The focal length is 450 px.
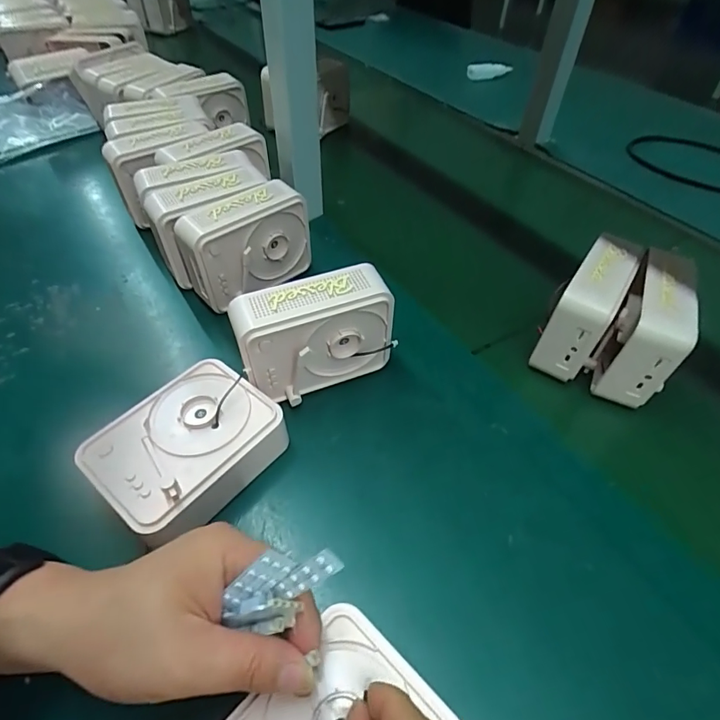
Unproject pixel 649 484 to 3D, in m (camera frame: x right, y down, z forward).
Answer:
(0.225, 0.097, 0.347)

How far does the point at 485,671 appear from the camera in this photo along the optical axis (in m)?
0.281

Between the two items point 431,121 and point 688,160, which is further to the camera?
point 431,121

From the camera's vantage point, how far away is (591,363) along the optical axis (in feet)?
1.385

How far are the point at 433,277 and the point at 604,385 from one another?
0.417 metres

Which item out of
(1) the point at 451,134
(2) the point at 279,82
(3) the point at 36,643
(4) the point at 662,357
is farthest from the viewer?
(1) the point at 451,134

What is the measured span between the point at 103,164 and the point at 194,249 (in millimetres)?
483

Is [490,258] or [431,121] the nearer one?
[490,258]

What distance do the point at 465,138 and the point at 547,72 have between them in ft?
0.871

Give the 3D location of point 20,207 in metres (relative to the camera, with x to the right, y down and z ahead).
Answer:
(-0.541, -0.243, 0.711)

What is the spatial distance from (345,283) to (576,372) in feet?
0.762

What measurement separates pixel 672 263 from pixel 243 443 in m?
0.398

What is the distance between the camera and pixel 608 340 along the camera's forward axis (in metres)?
0.404

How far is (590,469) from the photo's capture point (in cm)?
35.9

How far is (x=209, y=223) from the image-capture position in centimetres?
40.7

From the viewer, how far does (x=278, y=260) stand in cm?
47.2

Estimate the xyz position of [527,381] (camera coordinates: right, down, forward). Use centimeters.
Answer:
(16.3, 2.1, 43.2)

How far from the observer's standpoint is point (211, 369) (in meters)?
0.365

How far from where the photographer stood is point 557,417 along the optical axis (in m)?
0.402

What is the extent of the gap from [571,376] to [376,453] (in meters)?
0.198

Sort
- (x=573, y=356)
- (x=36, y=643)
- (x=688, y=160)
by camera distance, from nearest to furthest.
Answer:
(x=36, y=643) → (x=573, y=356) → (x=688, y=160)

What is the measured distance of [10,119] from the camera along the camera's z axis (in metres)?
0.679
